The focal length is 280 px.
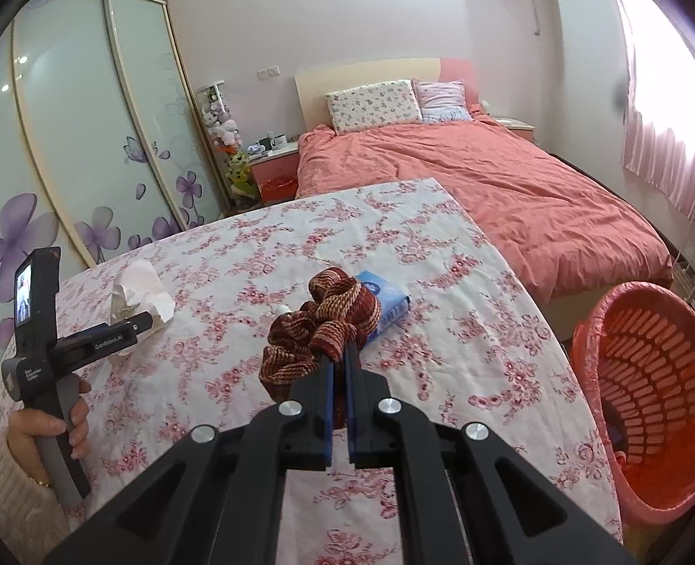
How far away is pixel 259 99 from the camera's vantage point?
1879mm

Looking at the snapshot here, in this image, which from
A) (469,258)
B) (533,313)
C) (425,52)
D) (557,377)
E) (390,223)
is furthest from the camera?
(425,52)

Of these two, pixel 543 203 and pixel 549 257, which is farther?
pixel 543 203

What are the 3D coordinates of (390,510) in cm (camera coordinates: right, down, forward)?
(2.6, 13.0, 12.0)

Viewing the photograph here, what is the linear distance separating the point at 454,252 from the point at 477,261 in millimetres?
27

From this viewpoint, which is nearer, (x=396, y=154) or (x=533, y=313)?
(x=533, y=313)

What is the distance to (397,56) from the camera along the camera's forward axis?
172.8 centimetres

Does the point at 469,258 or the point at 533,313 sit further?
the point at 469,258

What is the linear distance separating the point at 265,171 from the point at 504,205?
171.0 centimetres

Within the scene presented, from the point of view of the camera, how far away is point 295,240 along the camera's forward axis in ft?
1.14

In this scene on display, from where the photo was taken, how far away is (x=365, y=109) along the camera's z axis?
1782mm

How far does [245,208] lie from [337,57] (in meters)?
1.53

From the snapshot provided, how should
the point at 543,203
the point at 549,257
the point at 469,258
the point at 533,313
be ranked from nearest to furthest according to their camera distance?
the point at 533,313 < the point at 469,258 < the point at 549,257 < the point at 543,203

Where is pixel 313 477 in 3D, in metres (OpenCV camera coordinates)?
(-0.020, 0.121, 0.142)

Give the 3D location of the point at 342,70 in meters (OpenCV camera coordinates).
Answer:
(-0.024, -1.657, 1.731)

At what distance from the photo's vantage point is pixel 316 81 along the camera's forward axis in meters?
1.77

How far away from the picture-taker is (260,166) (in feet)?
6.29

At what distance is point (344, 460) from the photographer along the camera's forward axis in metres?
0.15

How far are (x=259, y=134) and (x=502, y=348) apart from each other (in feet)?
8.04

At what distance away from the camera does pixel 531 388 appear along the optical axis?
15.7 centimetres

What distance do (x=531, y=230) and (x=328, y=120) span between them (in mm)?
1841

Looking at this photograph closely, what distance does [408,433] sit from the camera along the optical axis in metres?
0.07

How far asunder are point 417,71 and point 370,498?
250.0 cm
